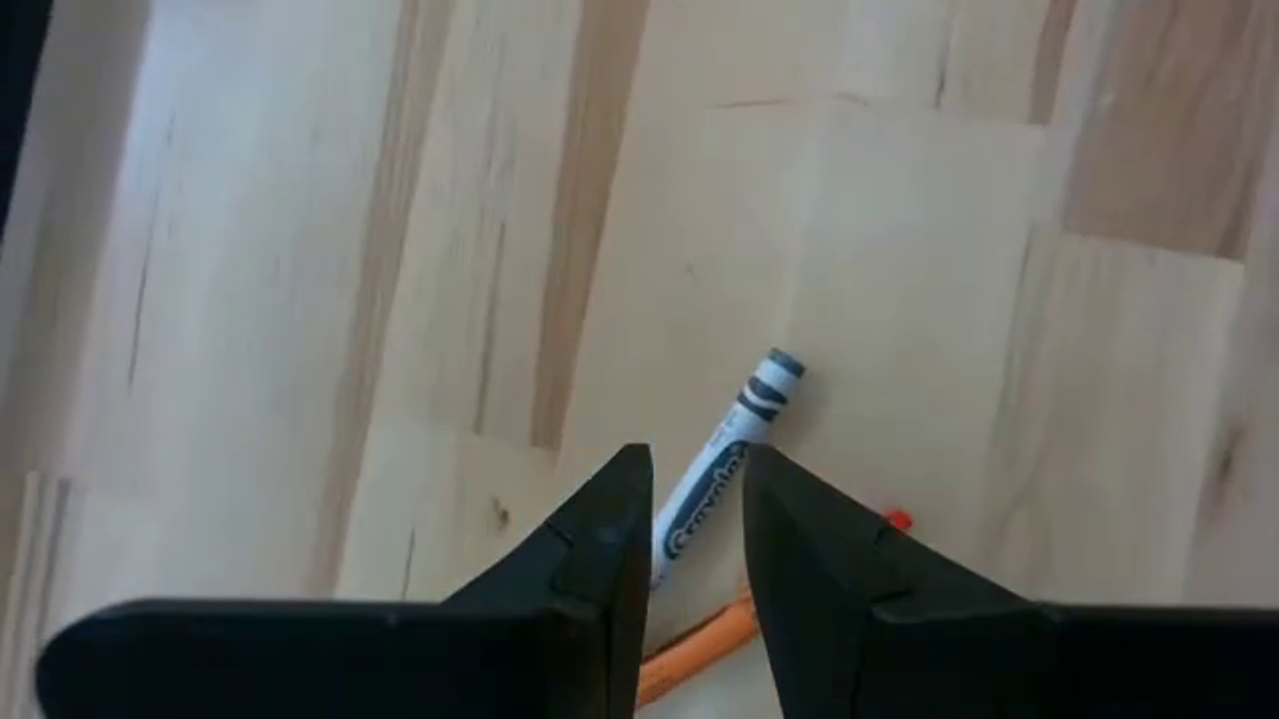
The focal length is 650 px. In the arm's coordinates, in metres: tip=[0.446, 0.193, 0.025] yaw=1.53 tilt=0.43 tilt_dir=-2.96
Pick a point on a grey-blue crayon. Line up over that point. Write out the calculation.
Grey-blue crayon: pixel (744, 418)
Going straight down, the gripper lands at: (705, 465)
Gap right in the image ≈ 0.008 m
Gap up in the image ≈ 0.010 m
Image right, in the arm's axes = (cos(yaw), sin(yaw)) = (cos(1.53), sin(1.53)) = (0.041, 0.999)
Image up, in the arm's axes = (-sin(yaw), cos(yaw)) = (-0.999, 0.041)
Move = gap right * image right + gap up * image up = 0.008 * (0.041, 0.999) + 0.010 * (-0.999, 0.041) = (-0.010, 0.008) m
Target = tip + move = (0.446, 0.193) + (-0.010, 0.008) = (0.436, 0.201) m
Distance to move = sqrt((-0.010)^2 + 0.008^2) = 0.013 m
Lined up before moving (within 0.02 m)? 0.013 < 0.02, so yes
